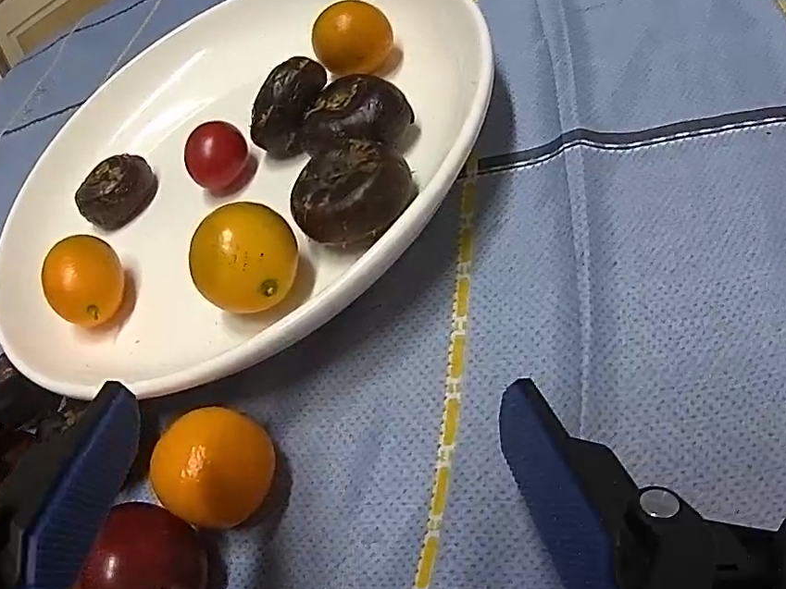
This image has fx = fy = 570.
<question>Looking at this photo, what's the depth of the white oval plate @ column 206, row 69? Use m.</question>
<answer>0.330 m</answer>
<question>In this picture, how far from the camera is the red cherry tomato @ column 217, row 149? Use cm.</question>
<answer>23.7 cm</answer>
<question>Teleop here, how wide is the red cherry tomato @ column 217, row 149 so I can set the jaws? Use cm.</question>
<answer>2.8 cm</answer>
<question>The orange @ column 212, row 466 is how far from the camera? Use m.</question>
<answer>0.147 m</answer>
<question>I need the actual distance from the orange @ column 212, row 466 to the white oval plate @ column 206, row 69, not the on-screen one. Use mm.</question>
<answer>250 mm</answer>
